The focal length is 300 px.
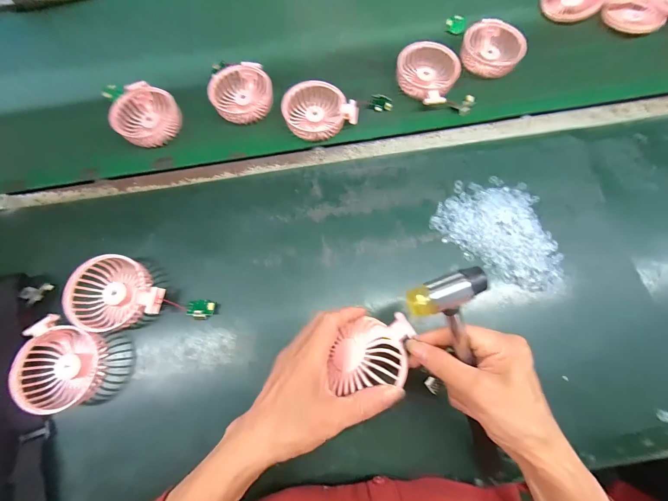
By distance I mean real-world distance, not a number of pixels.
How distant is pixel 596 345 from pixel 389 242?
0.876 feet

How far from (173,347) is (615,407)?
1.676 feet

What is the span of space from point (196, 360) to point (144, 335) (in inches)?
3.12

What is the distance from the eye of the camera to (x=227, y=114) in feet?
1.47

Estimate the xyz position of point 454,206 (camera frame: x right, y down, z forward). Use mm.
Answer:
(160, -59, 396)

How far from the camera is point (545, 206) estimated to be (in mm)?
399

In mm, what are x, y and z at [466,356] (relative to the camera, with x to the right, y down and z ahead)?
(111, 89, 249)

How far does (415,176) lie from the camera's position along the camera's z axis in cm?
40.7

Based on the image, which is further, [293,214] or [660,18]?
[660,18]

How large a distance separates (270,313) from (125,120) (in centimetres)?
36.2

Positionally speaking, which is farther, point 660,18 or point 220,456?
point 660,18

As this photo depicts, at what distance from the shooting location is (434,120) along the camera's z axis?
46.3cm

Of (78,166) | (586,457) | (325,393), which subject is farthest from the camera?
(78,166)

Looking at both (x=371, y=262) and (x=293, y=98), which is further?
(x=293, y=98)

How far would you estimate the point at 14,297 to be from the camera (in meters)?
0.34

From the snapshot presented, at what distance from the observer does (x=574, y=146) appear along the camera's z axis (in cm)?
42.0

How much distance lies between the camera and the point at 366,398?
24.2cm

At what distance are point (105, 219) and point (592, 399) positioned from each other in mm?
646

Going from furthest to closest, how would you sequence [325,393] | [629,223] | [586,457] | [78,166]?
[78,166]
[629,223]
[586,457]
[325,393]

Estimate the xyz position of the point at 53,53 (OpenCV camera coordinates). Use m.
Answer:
(-0.598, -0.419, 0.631)

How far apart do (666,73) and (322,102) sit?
633 millimetres

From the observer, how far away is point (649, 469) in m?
0.57

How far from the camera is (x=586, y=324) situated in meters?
0.35
